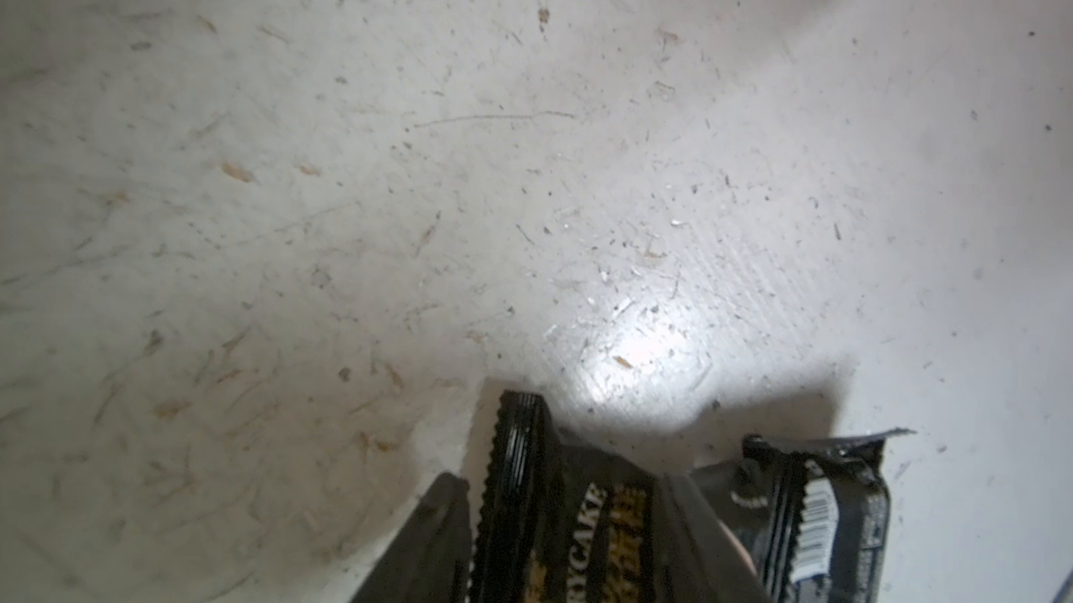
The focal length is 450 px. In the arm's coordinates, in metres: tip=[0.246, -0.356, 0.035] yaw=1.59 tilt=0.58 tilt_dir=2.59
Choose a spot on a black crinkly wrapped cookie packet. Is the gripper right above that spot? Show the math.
Black crinkly wrapped cookie packet: at (570, 538)
Going straight down, the gripper lands at: (555, 480)
Error right in the picture ~ 0.003 m
Error up in the picture ~ -0.010 m
Picture right, in the arm's axes = (cos(yaw), sin(yaw)) = (cos(1.59), sin(1.59)) = (-0.019, 1.000)
Picture up, in the arm's axes = (-sin(yaw), cos(yaw)) = (-1.000, -0.019)
Move = error right * picture right + error up * picture up = 0.003 * (-0.019, 1.000) + (-0.010) * (-1.000, -0.019) = (0.010, 0.003) m
New position = tip + move = (0.246, -0.356) + (0.010, 0.003) = (0.256, -0.353) m
Length of the move = sqrt(0.010**2 + 0.003**2) = 0.010 m
Lined up (within 0.02 m)? 0.010 < 0.02, so yes
